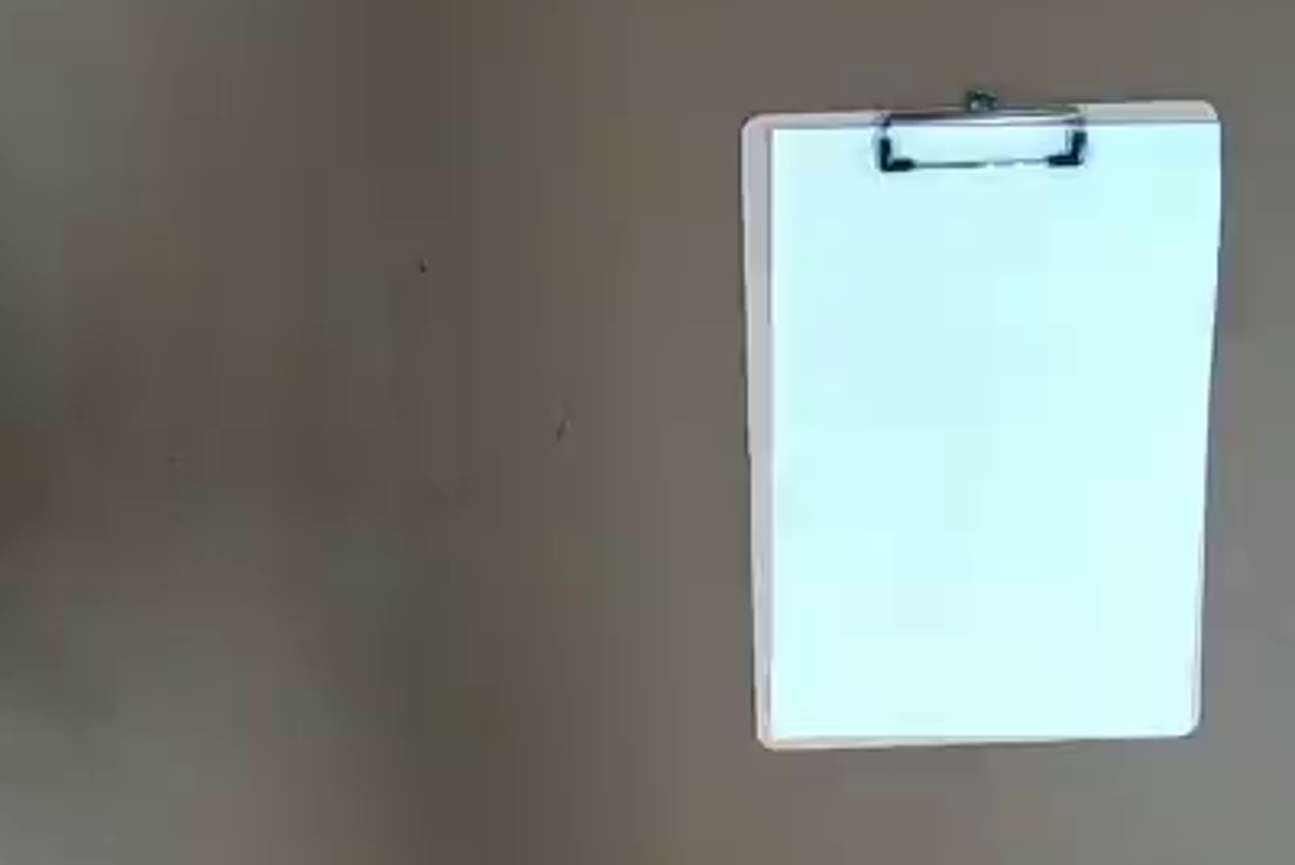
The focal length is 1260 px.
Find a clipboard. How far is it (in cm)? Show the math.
Position in the image: (976, 276)
Endpoints: (980, 95), (990, 740)
Size in pixels = √((990 − 980)² + (740 − 95)²) = 645 px
Actual size ≈ 31.4 cm
Depth = focal length × actual size / size in pixels = 1260 × 31.4 / 645 = 61.3 cm
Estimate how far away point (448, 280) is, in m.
0.599
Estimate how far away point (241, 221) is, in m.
0.597
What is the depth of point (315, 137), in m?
0.590
